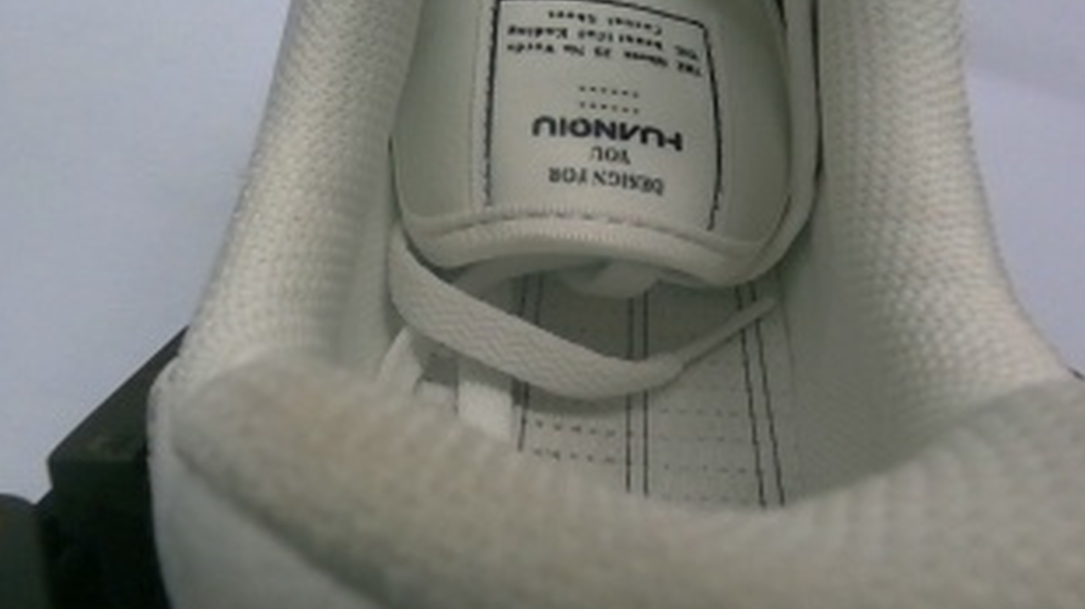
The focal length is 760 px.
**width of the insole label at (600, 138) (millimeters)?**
31

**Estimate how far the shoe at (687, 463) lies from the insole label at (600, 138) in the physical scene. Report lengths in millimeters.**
44

